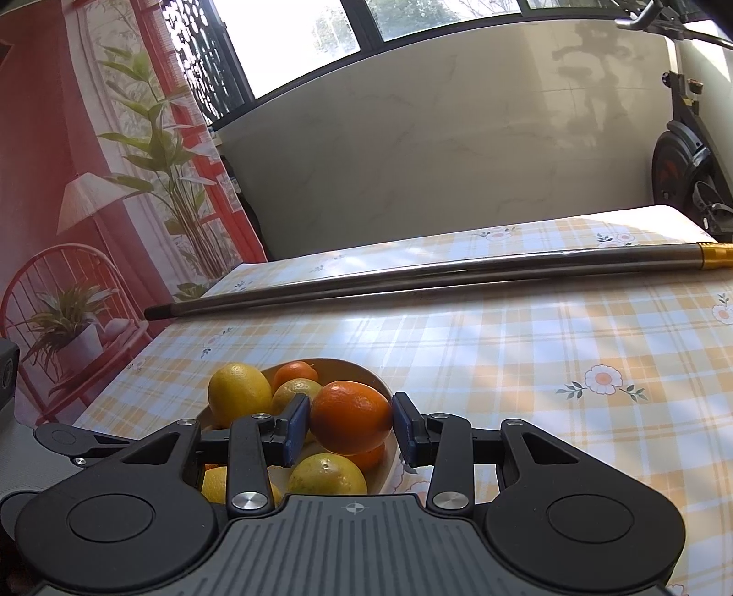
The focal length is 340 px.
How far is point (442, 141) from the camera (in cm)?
126.9
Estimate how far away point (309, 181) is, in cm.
161.5
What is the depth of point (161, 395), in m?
0.400
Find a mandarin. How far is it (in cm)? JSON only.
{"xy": [351, 415], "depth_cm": 12.5}
